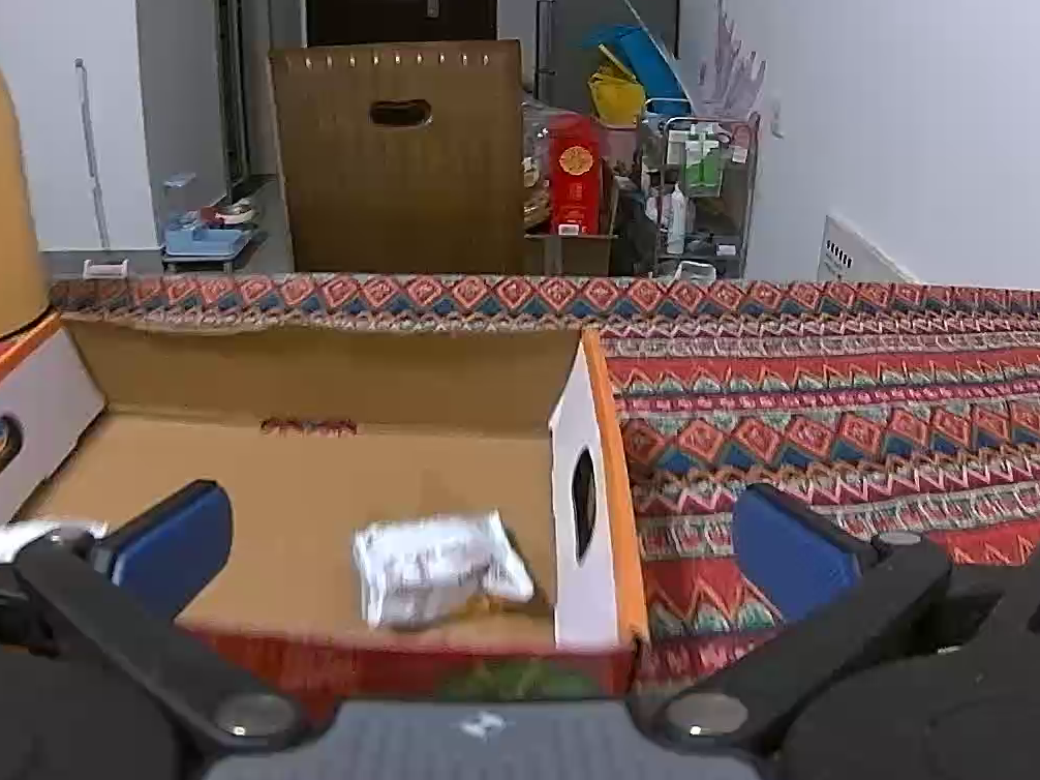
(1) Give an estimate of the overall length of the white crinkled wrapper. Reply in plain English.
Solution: The physical length of the white crinkled wrapper comes to roughly 68 mm.
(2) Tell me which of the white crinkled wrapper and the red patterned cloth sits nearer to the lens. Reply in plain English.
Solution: Of the two, the white crinkled wrapper and the red patterned cloth, the one nearest the camera is the white crinkled wrapper.
